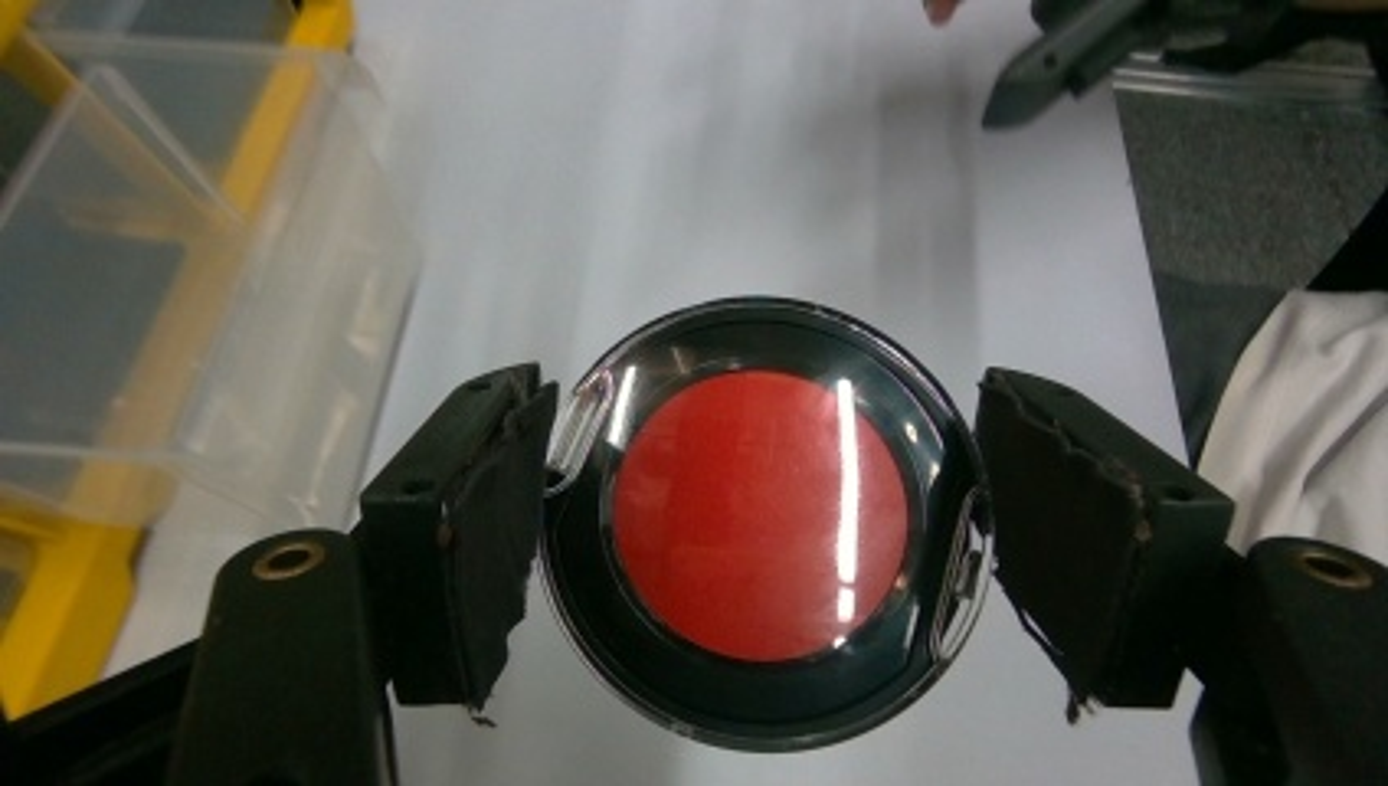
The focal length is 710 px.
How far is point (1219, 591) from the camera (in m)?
0.07
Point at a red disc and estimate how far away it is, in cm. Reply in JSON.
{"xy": [757, 496], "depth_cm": 8.2}
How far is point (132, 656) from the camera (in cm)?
22.4
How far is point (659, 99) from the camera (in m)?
0.32
